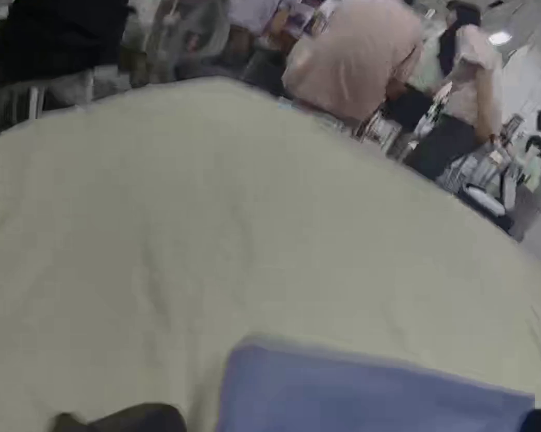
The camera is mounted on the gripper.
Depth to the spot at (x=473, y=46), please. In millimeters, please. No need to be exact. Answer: About 1096 mm.
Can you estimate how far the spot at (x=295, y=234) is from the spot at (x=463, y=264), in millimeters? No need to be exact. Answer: About 320 mm.
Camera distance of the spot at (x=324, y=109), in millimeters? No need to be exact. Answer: About 1142 mm.
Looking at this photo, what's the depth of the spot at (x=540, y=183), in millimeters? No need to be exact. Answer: About 2584 mm.
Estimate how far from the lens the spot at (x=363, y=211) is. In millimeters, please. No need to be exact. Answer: About 440 mm.
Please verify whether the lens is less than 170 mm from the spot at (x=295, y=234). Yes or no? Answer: No.
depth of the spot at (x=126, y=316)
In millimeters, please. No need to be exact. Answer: About 173 mm.
